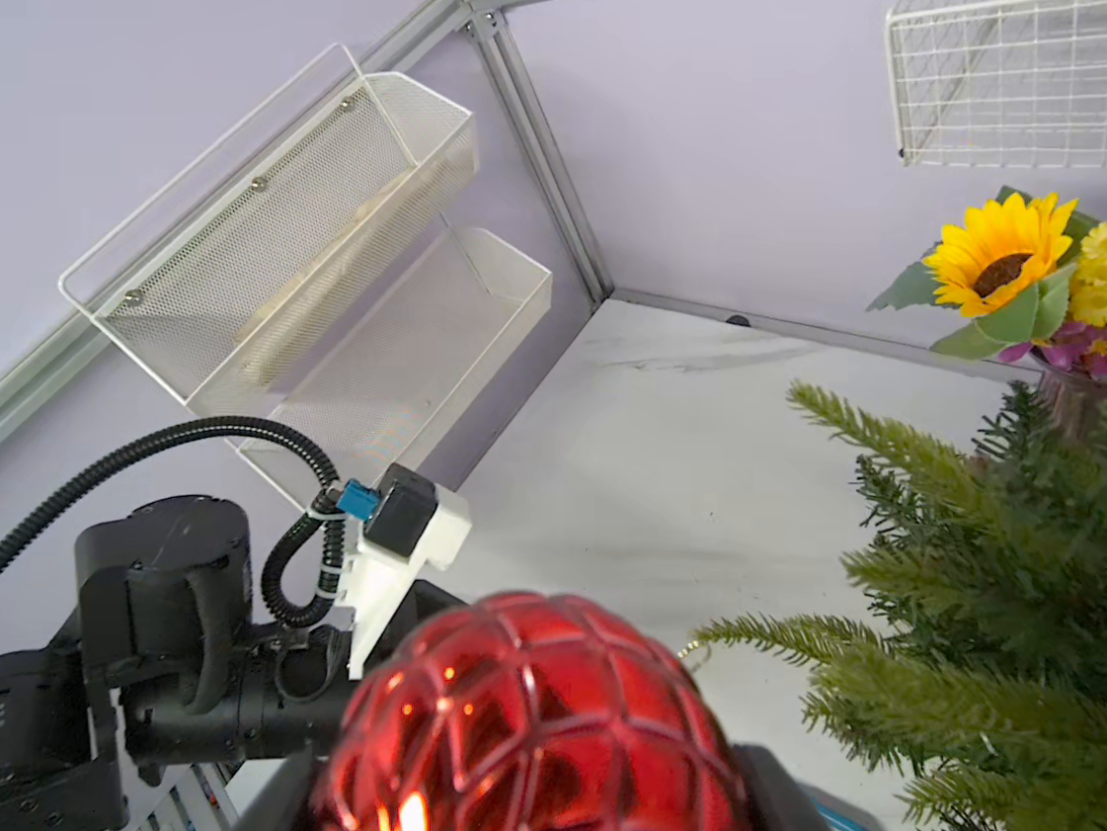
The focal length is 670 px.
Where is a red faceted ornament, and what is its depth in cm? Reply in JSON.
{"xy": [528, 802], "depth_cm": 7.0}
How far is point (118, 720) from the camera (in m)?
0.30
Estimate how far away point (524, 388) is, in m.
0.88
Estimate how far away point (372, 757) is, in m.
0.08
